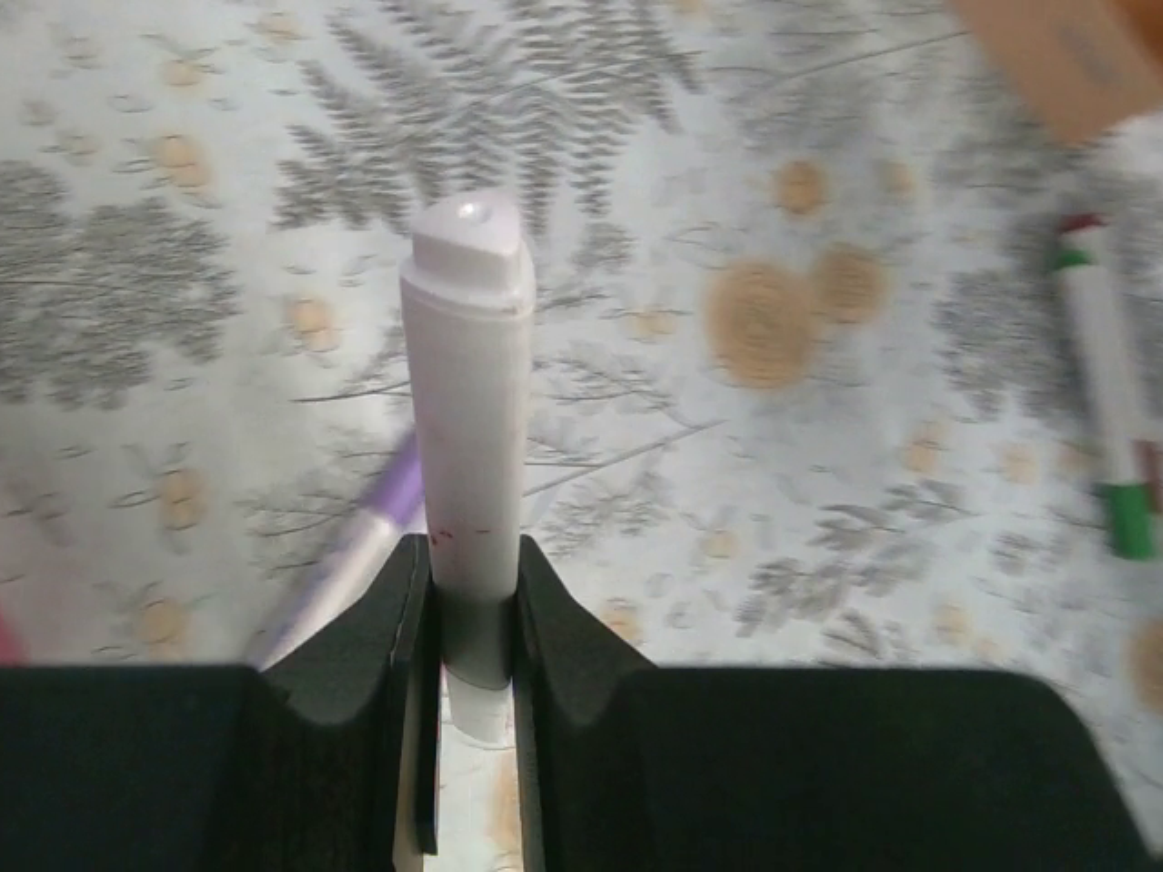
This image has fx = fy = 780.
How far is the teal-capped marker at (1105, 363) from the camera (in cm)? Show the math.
True size ~ 12.4 cm
Edge pixels: (1082, 248), (1146, 559)
Size in pixels = sqrt((1146 - 1082)**2 + (559 - 248)**2) = 318 px
Distance = focal length * true size / size in pixels = 780 * 12.4 / 318 = 30.4 cm
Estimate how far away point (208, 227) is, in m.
0.224
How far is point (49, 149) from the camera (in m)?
0.214
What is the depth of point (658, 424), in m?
0.257
